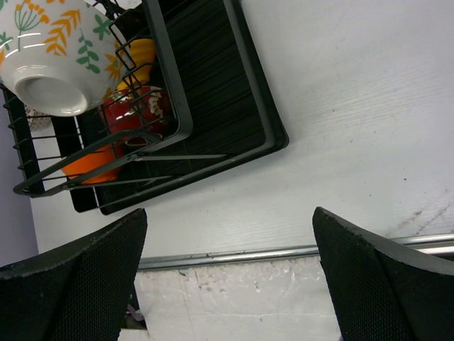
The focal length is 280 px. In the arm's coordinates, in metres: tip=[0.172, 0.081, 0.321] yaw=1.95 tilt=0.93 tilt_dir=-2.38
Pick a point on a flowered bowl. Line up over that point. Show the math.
Flowered bowl: at (60, 64)
Going straight down, the gripper lands at: (321, 180)
Error right in the image ≈ -0.141 m
Error up in the image ≈ 0.098 m
Image right, in the arm's axes = (cos(yaw), sin(yaw)) = (cos(1.95), sin(1.95)) = (-0.370, 0.929)
Image up, in the arm's axes = (-sin(yaw), cos(yaw)) = (-0.929, -0.370)
Move = error right × image right + error up × image up = -0.141 × (-0.370, 0.929) + 0.098 × (-0.929, -0.370) = (-0.039, -0.167) m
Goal = tip + move = (0.172, 0.081) + (-0.039, -0.167) = (0.133, -0.086) m
Length of the move = √((-0.039)² + (-0.167)²) = 0.171 m
Lined up to begin with (within 0.02 m)? 0.171 ≥ 0.02, so no
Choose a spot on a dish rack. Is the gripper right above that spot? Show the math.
Dish rack: at (224, 123)
Going straight down, the gripper lands at: (321, 180)
Error right in the image ≈ -0.151 m
Error up in the image ≈ 0.090 m
Image right, in the arm's axes = (cos(yaw), sin(yaw)) = (cos(1.95), sin(1.95)) = (-0.370, 0.929)
Image up, in the arm's axes = (-sin(yaw), cos(yaw)) = (-0.929, -0.370)
Move = error right × image right + error up × image up = -0.151 × (-0.370, 0.929) + 0.090 × (-0.929, -0.370) = (-0.028, -0.174) m
Goal = tip + move = (0.172, 0.081) + (-0.028, -0.174) = (0.144, -0.093) m
Length of the move = √((-0.028)² + (-0.174)²) = 0.176 m
Lined up (within 0.02 m)? 0.176 ≥ 0.02, so no
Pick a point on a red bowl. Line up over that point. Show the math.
Red bowl: at (122, 110)
Going straight down, the gripper lands at: (321, 180)
Error right in the image ≈ -0.253 m
Error up in the image ≈ 0.100 m
Image right, in the arm's axes = (cos(yaw), sin(yaw)) = (cos(1.95), sin(1.95)) = (-0.370, 0.929)
Image up, in the arm's axes = (-sin(yaw), cos(yaw)) = (-0.929, -0.370)
Move = error right × image right + error up × image up = -0.253 × (-0.370, 0.929) + 0.100 × (-0.929, -0.370) = (0.001, -0.272) m
Goal = tip + move = (0.172, 0.081) + (0.001, -0.272) = (0.173, -0.191) m
Length of the move = √(0.001² + (-0.272)²) = 0.272 m
Lined up to begin with (within 0.02 m)? 0.272 ≥ 0.02, so no
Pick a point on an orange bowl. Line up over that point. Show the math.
Orange bowl: at (92, 161)
Going straight down, the gripper lands at: (321, 180)
Error right in the image ≈ -0.345 m
Error up in the image ≈ 0.028 m
Image right, in the arm's axes = (cos(yaw), sin(yaw)) = (cos(1.95), sin(1.95)) = (-0.370, 0.929)
Image up, in the arm's axes = (-sin(yaw), cos(yaw)) = (-0.929, -0.370)
Move = error right × image right + error up × image up = -0.345 × (-0.370, 0.929) + 0.028 × (-0.929, -0.370) = (0.102, -0.331) m
Goal = tip + move = (0.172, 0.081) + (0.102, -0.331) = (0.274, -0.250) m
Length of the move = √(0.102² + (-0.331)²) = 0.346 m
Lined up to begin with (within 0.02 m)? 0.346 ≥ 0.02, so no
